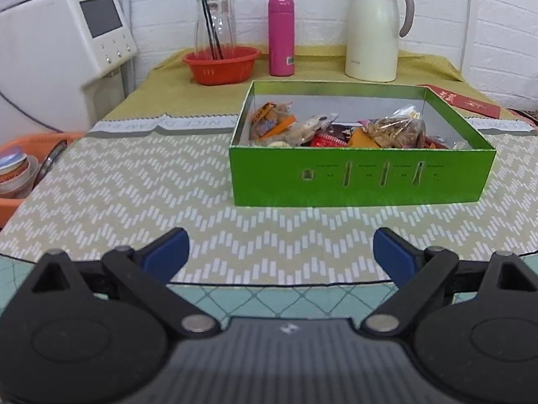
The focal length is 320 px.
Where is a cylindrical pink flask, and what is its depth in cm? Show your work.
Pixel: (281, 35)
Edge pixels: (267, 35), (294, 35)
Size in the image = 294 − 267 = 27 px
Physical size ≈ 6.4 cm
Distance from the camera = focal length × physical size / size in the image = 320 × 6.4 / 27 = 75.9 cm
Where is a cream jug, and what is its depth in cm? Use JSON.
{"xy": [373, 37], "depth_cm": 68.6}
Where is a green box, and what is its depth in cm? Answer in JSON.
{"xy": [360, 178], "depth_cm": 29.9}
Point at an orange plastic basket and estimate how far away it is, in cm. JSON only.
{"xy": [221, 64], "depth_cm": 63.8}
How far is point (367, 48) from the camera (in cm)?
70.2
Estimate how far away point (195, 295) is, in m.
0.22
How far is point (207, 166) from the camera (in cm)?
38.4
